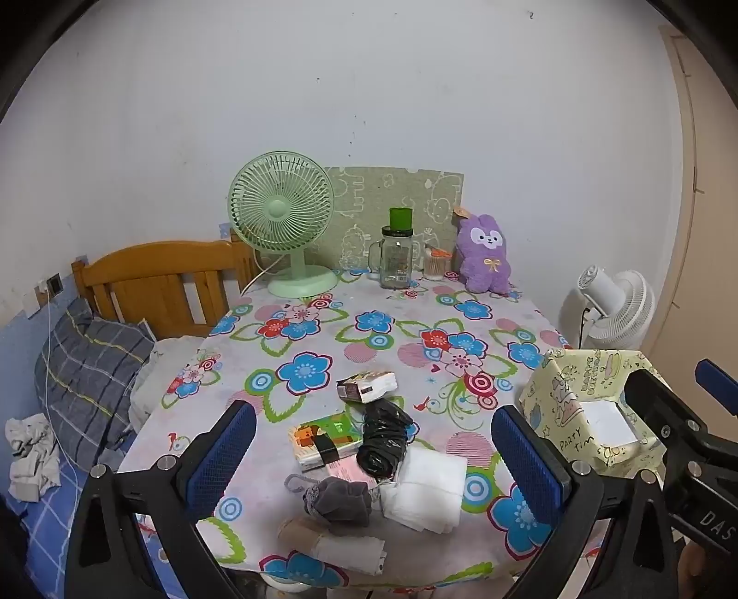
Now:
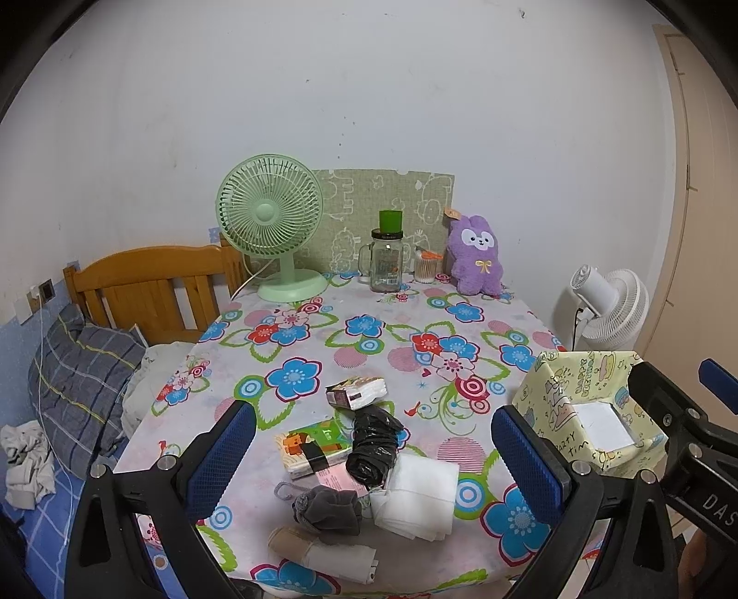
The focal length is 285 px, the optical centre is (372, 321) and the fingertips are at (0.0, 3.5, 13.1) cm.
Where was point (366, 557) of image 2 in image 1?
[375, 548]
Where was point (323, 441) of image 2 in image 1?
[334, 434]
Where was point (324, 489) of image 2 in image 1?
[336, 480]
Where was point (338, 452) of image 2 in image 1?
[349, 444]
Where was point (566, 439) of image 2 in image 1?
[572, 434]
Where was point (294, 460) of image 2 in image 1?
[306, 452]
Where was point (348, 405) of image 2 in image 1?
[360, 398]
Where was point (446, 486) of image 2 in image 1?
[454, 479]
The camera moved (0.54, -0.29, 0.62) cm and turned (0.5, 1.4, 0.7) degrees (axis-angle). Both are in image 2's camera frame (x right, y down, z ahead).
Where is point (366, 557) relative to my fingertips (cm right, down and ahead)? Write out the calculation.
In image 1: (375, 548)
Lens distortion: too large to triangulate
Estimated depth: about 17.2 cm
Right of the camera: about -0.4 cm
Down from the camera: about 19.2 cm
From the fingertips = (right, down, depth) - fingertips = (-0.4, 19.2, 17.2) - (0.0, 3.5, 13.1) = (-0.4, 15.7, 4.1) cm
Would the fingertips close on that exact spot? no
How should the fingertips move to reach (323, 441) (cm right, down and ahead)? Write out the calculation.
In image 1: (334, 434)
Lens distortion: small
Corrected for the turn = (334, 434) rotated by (-0.5, -1.4, -0.7) degrees = (328, 438)
Shift in x = 328 - 323 = 5 px, too small to triangulate
Estimated depth: about 26.4 cm
Right of the camera: about -4.9 cm
Down from the camera: about 12.0 cm
From the fingertips = (right, down, depth) - fingertips = (-4.9, 12.0, 26.4) - (0.0, 3.5, 13.1) = (-4.9, 8.5, 13.3) cm
Would the fingertips close on that exact spot? no
